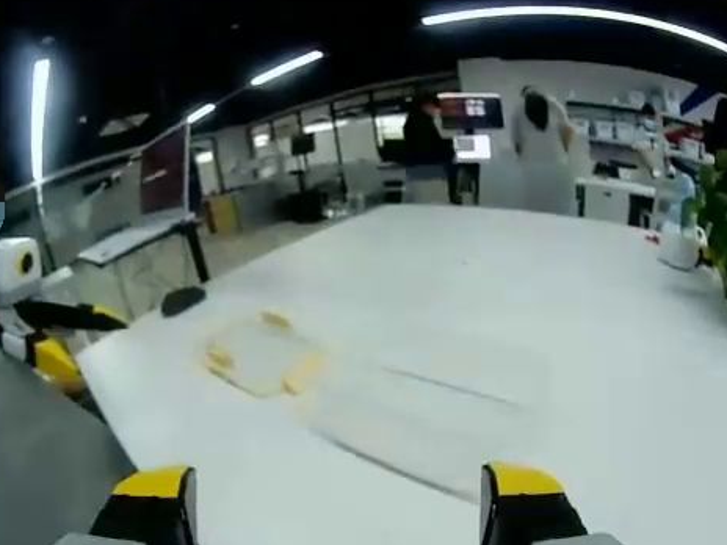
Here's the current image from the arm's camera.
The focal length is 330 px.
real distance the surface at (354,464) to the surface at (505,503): 184 mm
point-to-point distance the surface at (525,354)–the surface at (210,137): 6004 mm
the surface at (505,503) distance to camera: 73 mm
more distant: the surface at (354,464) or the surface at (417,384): The surface at (417,384)
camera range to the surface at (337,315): 476 mm
